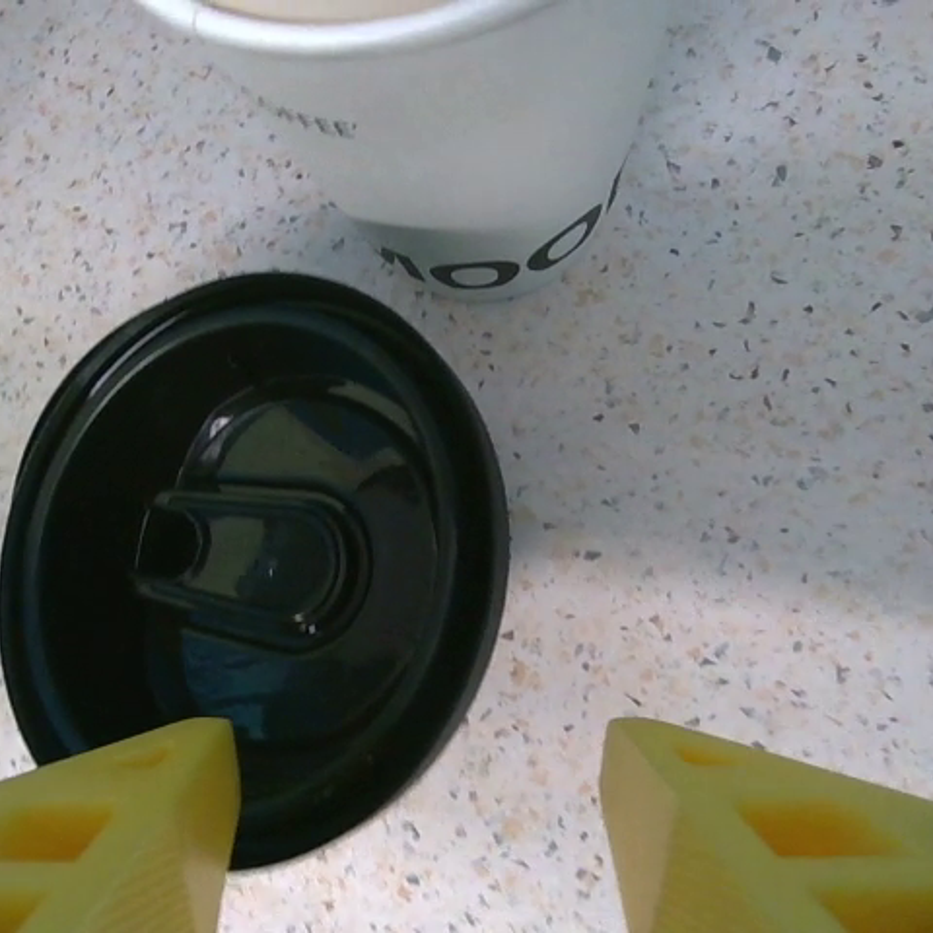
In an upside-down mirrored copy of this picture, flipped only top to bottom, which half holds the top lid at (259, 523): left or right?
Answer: Left.
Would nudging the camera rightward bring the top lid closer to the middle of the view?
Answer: No.
